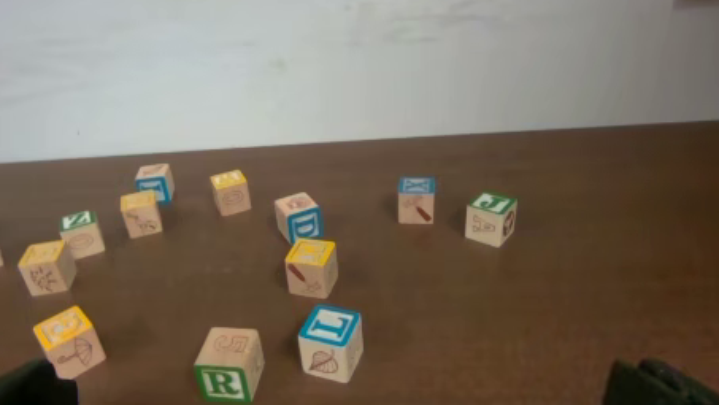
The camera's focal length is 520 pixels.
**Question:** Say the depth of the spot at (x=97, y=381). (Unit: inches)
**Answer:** The spot at (x=97, y=381) sits about 12.4 inches away.

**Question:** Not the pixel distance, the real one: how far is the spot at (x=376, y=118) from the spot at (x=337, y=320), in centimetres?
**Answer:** Roughly 36.0 centimetres in a straight line.

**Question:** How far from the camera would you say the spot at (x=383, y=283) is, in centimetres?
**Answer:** Maybe 39.2 centimetres.

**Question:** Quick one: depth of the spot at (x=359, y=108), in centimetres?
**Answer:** That's 61.6 centimetres.

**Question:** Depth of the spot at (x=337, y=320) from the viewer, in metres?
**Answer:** Close to 0.309 metres.

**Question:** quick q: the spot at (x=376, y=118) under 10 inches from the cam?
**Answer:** Nope.

